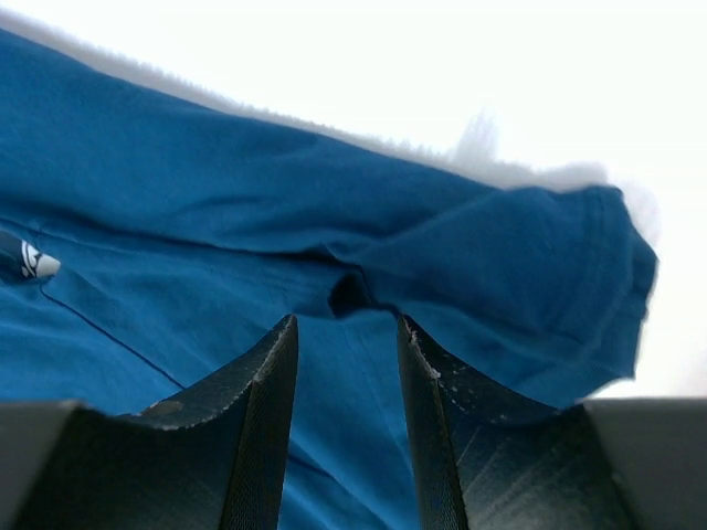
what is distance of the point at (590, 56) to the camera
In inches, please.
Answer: 5.4 inches
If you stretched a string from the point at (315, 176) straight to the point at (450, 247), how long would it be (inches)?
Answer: 2.1 inches
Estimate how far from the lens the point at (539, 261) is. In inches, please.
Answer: 5.9 inches
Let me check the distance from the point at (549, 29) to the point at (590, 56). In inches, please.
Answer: 0.6 inches
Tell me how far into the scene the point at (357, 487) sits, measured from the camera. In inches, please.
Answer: 7.6 inches
